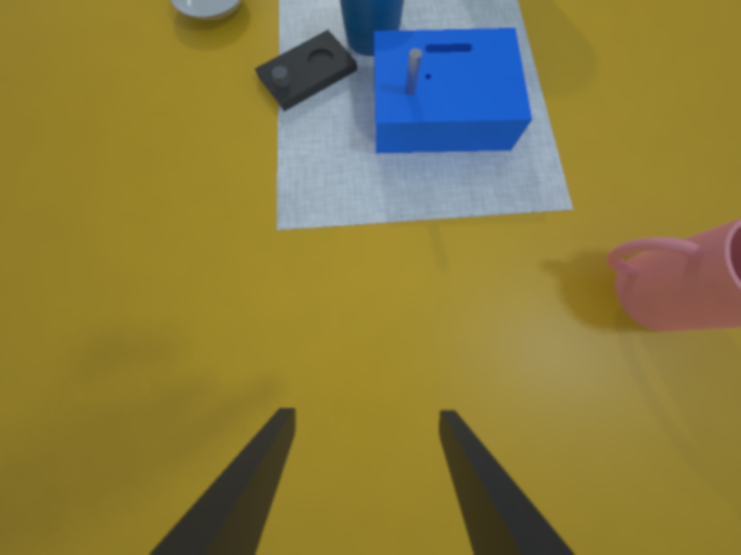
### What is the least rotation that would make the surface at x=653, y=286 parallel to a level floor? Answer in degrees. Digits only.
90

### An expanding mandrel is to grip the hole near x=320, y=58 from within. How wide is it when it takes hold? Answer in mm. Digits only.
31

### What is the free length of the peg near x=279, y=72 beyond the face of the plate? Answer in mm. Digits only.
11

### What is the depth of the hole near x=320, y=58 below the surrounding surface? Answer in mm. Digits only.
3

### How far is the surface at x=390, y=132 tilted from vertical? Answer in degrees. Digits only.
0

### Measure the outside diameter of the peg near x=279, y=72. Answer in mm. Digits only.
17

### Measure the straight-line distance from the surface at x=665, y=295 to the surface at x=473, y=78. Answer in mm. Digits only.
254

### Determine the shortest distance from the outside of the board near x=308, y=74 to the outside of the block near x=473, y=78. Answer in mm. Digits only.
20

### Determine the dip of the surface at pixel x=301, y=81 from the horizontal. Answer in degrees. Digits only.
1

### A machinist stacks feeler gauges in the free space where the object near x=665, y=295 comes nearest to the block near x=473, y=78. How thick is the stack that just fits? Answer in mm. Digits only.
137

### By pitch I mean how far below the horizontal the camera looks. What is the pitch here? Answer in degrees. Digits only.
76

